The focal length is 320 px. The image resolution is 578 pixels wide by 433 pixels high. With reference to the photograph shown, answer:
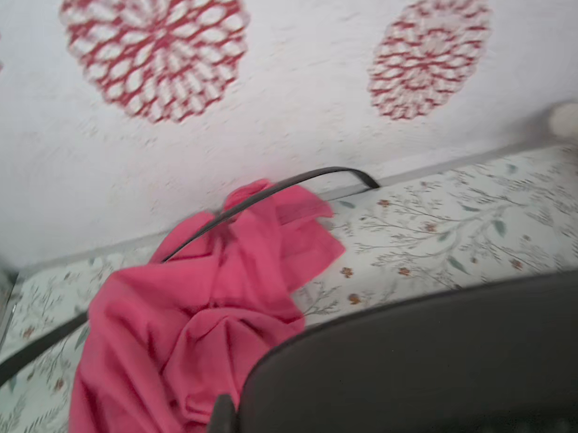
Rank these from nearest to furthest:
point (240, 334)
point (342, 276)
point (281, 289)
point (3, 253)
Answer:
point (240, 334)
point (281, 289)
point (342, 276)
point (3, 253)

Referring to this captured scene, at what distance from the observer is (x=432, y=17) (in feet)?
1.46

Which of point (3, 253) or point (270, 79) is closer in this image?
point (270, 79)

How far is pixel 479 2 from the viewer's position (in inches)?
17.61

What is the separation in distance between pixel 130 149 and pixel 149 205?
0.336 feet

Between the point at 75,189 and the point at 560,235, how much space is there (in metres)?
0.69

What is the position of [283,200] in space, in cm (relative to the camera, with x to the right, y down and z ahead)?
(-1.3, -2.3, 50.8)

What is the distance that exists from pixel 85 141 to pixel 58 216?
0.15 m

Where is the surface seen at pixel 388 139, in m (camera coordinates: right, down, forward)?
(0.159, -0.119, 0.554)

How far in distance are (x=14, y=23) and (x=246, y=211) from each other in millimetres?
326

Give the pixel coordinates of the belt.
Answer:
(454, 366)

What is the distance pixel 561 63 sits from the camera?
0.54 m

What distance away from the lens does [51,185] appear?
1.450ft

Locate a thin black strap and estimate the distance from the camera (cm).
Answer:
[259, 196], 46.2 cm

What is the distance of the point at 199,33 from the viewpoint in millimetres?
375

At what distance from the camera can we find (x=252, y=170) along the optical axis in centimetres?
52.0

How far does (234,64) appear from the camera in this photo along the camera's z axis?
41.0cm

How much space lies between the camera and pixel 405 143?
56.7 cm
